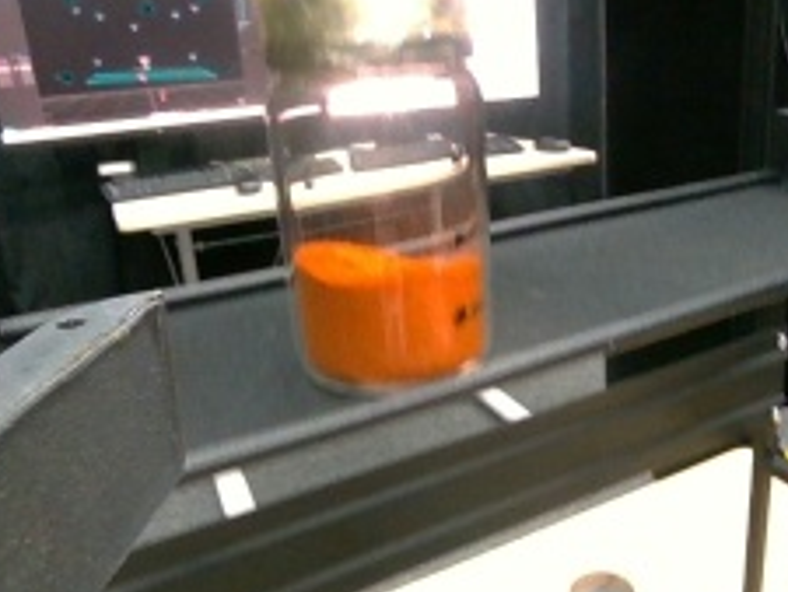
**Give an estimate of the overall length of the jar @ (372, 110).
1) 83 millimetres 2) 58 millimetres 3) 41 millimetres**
1)

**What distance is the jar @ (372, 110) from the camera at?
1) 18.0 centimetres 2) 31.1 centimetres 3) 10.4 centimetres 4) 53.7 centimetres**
1)

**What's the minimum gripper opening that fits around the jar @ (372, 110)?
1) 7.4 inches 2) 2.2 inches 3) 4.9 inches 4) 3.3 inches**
2)

